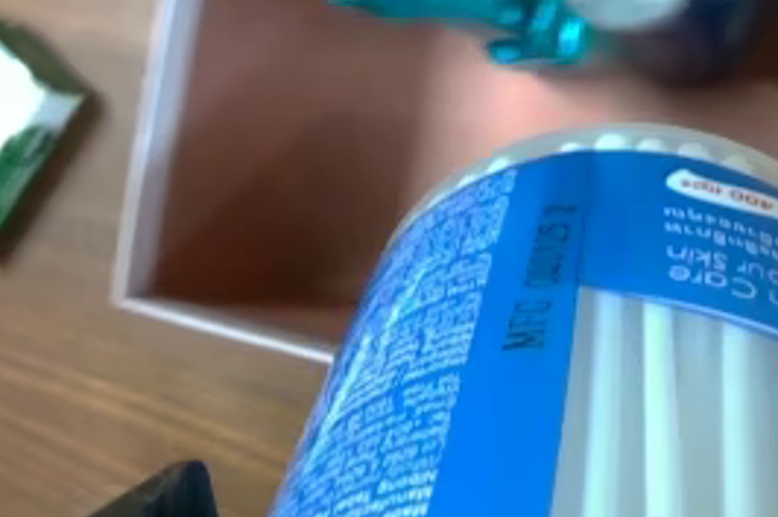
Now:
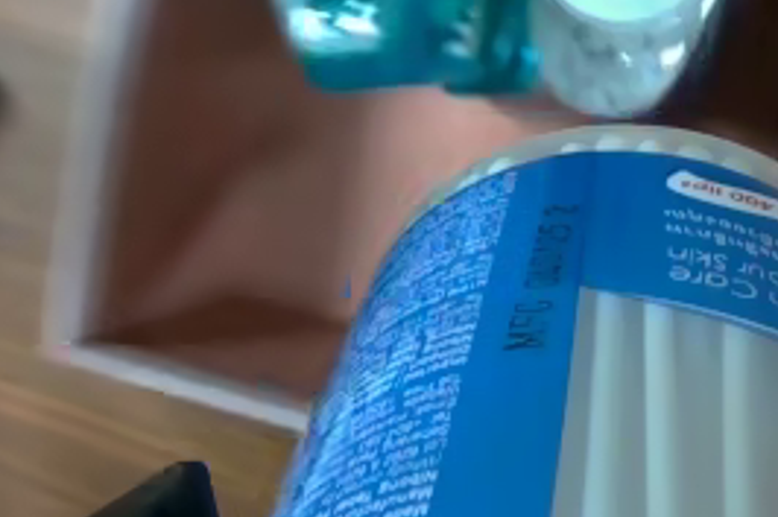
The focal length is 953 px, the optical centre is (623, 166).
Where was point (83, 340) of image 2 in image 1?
[143, 292]
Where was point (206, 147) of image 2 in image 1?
[269, 124]
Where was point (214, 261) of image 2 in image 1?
[281, 245]
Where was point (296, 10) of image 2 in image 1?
out of view
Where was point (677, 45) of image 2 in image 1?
out of view
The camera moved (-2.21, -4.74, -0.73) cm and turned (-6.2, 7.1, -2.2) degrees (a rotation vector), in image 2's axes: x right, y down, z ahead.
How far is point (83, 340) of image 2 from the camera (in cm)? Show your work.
Same point in image 1: (143, 292)
Lens distortion: small
Corrected for the turn = (143, 292) rotated by (6.2, -7.1, 2.2) degrees = (-14, 171)
Shift in y = 171 - 340 = -169 px
Pixels from centre = 171 - 166 = 5 px
Depth = (focal length * move down - pixels from centre * move ahead) / shift = (953 * (-4.74) - 5 * (-0.73)) / (-169) = (-4517.22 - (-3.65)) / (-169) = -4513.57 / (-169) = 26.7 cm
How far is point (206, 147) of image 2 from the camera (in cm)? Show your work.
Same point in image 1: (269, 124)
Lens distortion: small
Corrected for the turn = (269, 124) rotated by (6.2, -7.1, 2.2) degrees = (126, -3)
Shift in y = -3 - 147 = -150 px
Pixels from centre = -3 - 166 = -169 px
Depth = (focal length * move down - pixels from centre * move ahead) / shift = (953 * (-4.74) - (-169) * (-0.73)) / (-150) = (-4517.22 - 123.37) / (-150) = -4640.59 / (-150) = 30.9 cm
